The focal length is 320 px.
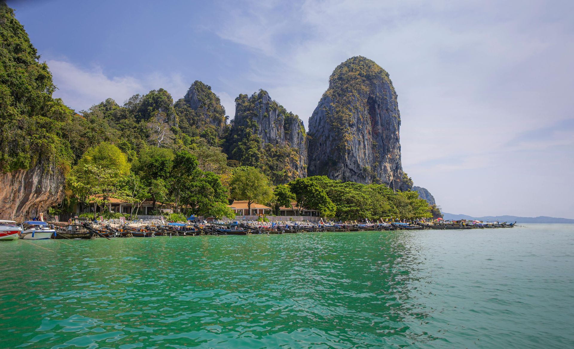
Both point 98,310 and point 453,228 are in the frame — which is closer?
point 98,310

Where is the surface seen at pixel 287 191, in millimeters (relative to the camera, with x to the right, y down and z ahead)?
(89, 3282, 62469)

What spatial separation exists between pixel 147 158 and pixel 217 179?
14.0 metres

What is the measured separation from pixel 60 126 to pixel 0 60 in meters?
7.59

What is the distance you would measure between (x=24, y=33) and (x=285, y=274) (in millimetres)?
41174

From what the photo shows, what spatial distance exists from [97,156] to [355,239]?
122 ft

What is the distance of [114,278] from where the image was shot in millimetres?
13273

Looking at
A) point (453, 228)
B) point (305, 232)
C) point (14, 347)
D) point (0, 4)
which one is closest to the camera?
point (0, 4)

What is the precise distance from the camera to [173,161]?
49125mm

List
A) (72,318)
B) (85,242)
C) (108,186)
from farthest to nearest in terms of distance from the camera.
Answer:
(108,186), (85,242), (72,318)

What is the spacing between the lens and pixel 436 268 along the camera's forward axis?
57.6 ft

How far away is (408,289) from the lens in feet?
40.5

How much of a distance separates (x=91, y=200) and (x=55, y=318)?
126ft

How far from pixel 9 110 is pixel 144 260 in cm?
2089

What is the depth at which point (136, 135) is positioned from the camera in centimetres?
7300

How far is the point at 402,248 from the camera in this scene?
27469mm

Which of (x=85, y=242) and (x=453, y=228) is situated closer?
(x=85, y=242)

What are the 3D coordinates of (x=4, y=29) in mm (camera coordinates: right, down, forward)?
(-28919, -14834, 32344)

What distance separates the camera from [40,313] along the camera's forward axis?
870 cm

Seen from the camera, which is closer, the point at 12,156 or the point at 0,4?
the point at 0,4

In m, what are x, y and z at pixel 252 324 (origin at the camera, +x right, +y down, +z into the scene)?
(-0.90, 3.93, 8.31)

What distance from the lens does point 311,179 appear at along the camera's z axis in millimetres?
72875

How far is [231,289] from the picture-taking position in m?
11.9
